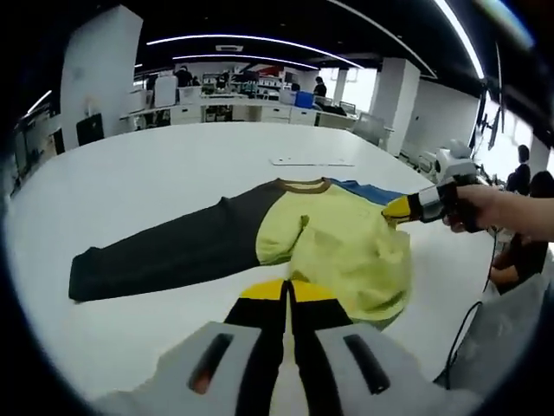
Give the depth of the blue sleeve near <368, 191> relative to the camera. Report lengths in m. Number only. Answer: 0.432
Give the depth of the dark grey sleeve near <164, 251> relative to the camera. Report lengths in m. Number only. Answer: 0.203
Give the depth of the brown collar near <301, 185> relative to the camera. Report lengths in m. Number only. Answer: 0.404
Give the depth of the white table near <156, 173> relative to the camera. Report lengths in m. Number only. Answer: 0.381
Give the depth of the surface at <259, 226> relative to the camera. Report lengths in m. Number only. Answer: 0.277
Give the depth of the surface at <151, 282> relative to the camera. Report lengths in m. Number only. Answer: 0.162
